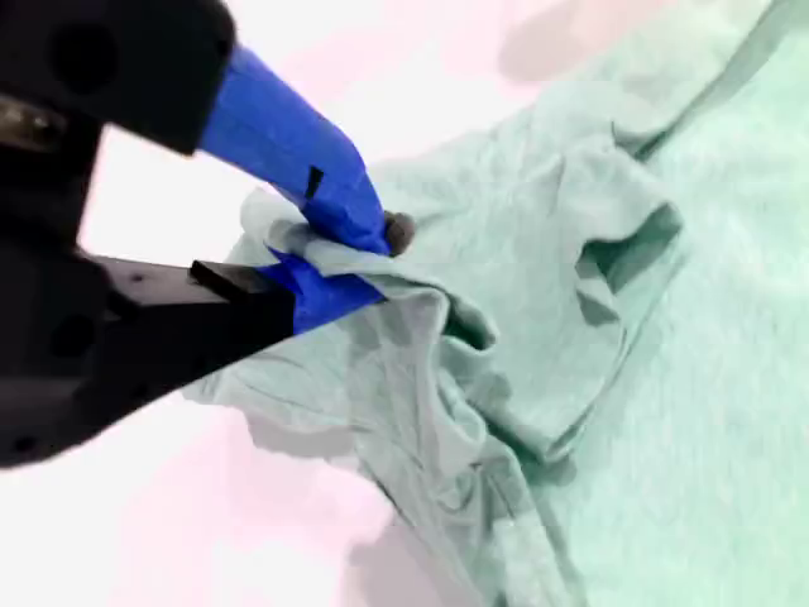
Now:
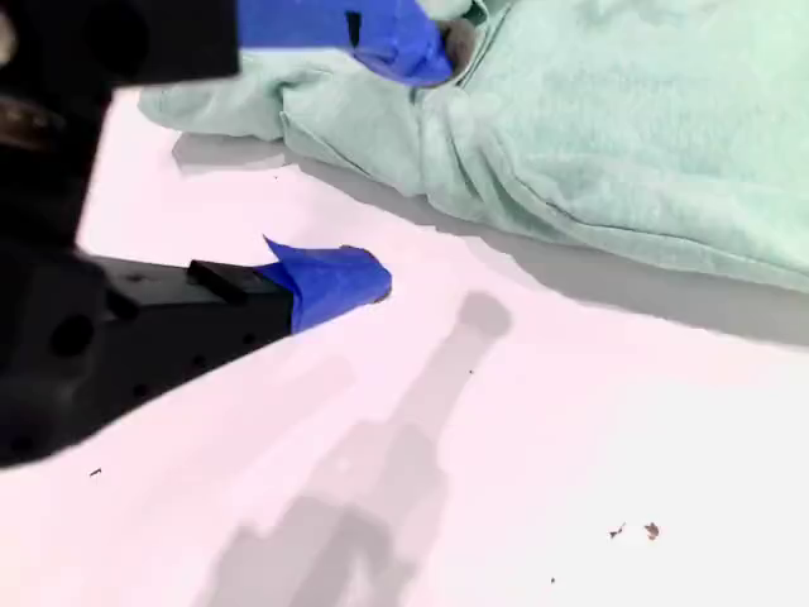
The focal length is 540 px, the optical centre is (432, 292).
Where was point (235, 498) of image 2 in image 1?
out of view
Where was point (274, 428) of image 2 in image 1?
out of view
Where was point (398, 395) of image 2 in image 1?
out of view
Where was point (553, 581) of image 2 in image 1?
out of view
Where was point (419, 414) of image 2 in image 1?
out of view
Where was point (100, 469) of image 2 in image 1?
out of view
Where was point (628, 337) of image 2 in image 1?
out of view
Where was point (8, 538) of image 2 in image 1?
out of view
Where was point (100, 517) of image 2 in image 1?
out of view
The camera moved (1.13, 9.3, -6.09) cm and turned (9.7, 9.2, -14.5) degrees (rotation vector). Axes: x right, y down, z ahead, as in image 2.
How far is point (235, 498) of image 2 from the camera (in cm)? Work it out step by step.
In image 1: out of view, so can't triangulate
Depth ≈ 15.2 cm
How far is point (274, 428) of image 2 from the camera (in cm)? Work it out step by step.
In image 1: out of view, so can't triangulate
Depth ≈ 15.9 cm
